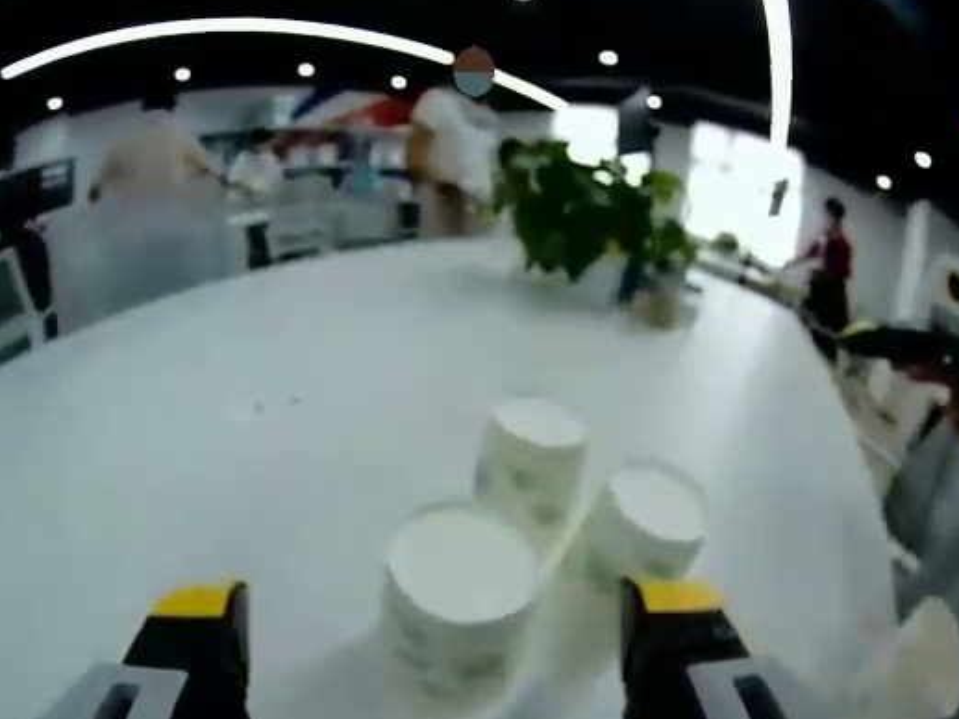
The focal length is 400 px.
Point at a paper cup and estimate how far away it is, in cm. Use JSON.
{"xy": [528, 466], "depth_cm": 17.8}
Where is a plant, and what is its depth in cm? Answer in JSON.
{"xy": [578, 212], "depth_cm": 51.1}
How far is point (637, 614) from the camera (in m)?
0.088
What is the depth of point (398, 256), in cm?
93.4
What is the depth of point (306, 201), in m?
2.237
